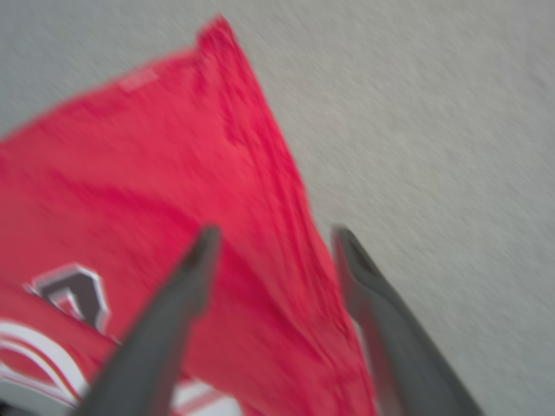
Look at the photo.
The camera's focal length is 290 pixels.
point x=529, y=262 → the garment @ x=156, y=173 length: 11 in
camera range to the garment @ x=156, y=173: 8 in
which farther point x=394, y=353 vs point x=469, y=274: point x=469, y=274
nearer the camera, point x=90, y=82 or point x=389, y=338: point x=389, y=338
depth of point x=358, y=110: 8 in
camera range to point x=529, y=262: 8 in
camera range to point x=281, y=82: 8 in
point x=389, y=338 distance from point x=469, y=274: 7 in
